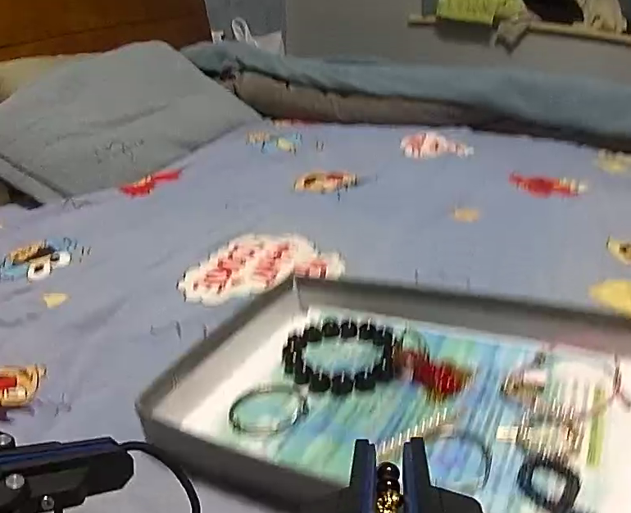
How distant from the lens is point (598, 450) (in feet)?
0.756

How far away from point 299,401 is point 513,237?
343 millimetres

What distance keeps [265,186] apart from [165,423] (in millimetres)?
578

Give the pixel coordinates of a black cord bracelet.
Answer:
(129,502)

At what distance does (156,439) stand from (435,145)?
84.6 cm

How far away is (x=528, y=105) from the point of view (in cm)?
106.6

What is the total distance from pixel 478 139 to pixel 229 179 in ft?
1.801

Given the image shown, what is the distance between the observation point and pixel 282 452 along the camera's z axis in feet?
0.886

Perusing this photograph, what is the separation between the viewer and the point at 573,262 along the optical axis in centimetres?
46.5

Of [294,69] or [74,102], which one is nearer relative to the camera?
[74,102]

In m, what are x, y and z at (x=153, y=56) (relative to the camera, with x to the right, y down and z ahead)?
(-0.445, -0.549, 1.245)

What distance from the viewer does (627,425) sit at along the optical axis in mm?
242

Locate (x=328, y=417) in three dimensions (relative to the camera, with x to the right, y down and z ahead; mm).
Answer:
(7, 97, 295)

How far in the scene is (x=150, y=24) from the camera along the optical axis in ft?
5.123

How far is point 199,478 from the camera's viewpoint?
25.6 centimetres

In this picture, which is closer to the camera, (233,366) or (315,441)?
(315,441)

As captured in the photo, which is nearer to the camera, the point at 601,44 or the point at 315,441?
the point at 315,441

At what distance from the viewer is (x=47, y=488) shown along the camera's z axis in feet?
0.461
